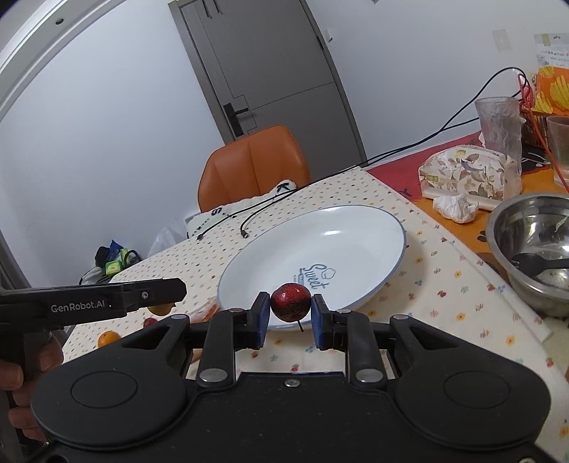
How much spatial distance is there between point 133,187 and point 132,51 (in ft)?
3.377

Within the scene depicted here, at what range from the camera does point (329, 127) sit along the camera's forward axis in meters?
1.724

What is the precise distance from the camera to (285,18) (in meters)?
1.372

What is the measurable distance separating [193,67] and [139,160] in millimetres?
746

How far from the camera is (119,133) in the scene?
59.25 inches

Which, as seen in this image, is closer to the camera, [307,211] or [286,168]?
[307,211]

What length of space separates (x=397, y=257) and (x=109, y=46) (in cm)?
223.8

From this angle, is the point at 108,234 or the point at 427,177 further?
the point at 108,234

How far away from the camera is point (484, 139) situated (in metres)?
0.317

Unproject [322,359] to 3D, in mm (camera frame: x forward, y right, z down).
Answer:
(199, 24, 101)

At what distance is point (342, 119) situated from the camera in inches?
67.42

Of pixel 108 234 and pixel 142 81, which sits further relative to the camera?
pixel 108 234

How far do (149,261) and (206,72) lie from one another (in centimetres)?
144.4

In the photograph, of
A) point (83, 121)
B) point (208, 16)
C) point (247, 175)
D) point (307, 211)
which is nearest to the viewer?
point (307, 211)

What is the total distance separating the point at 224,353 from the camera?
67 mm

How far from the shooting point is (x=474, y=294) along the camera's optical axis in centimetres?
18.1

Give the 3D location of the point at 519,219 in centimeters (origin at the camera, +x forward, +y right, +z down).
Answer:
(18.3, 21.4, -1.4)

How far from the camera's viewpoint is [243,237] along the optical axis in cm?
49.0

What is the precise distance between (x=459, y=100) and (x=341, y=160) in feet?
3.828

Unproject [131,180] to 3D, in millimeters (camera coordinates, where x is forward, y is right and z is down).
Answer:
(1655, -1177, -400)

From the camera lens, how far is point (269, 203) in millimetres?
602

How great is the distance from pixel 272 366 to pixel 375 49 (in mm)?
1328

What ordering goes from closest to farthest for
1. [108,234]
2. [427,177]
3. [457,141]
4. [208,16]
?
1. [427,177]
2. [457,141]
3. [208,16]
4. [108,234]
